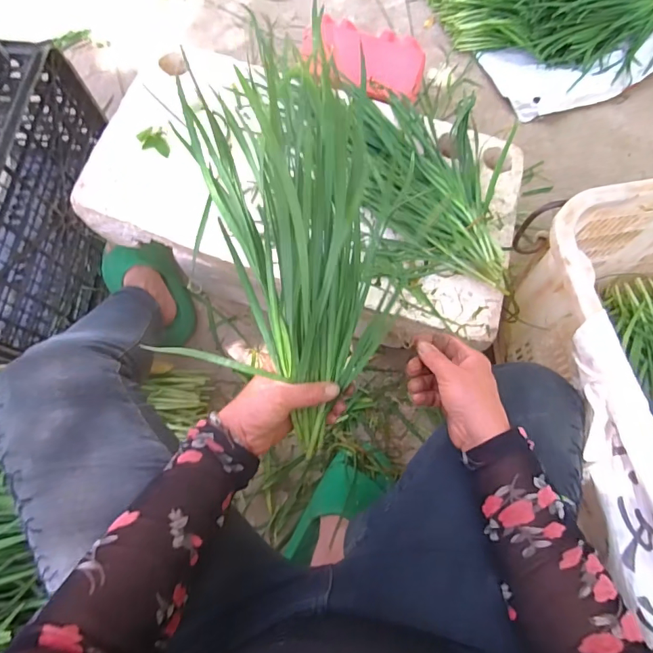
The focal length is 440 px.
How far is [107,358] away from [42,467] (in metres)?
0.116

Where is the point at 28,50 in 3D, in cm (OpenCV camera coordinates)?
(-45.6, -42.8, 66.6)

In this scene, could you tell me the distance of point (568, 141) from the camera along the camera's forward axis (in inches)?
37.54

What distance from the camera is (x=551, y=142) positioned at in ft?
3.140

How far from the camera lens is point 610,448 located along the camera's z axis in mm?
490

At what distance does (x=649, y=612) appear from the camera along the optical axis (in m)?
0.426

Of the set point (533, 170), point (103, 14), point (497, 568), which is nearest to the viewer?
point (497, 568)

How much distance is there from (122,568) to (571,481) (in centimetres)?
42.0

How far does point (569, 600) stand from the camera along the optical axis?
34.2 cm

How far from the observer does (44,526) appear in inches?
15.93

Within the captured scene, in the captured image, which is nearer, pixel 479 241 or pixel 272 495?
pixel 479 241

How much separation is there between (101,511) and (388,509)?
1.013ft

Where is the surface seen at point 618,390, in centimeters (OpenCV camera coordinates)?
(31.0, 6.6, 45.5)

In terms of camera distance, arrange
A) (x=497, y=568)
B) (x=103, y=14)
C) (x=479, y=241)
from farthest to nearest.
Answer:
(x=103, y=14), (x=479, y=241), (x=497, y=568)

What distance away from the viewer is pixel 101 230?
2.381 ft

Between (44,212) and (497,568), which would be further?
(44,212)

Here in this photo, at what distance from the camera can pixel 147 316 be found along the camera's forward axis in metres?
0.675

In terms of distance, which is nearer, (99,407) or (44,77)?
(99,407)

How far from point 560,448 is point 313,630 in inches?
11.64

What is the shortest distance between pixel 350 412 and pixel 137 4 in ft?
3.795

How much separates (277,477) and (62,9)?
4.128 feet

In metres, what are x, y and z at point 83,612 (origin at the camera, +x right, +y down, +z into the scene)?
(-0.157, 0.184, 0.316)

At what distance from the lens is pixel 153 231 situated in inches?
25.68
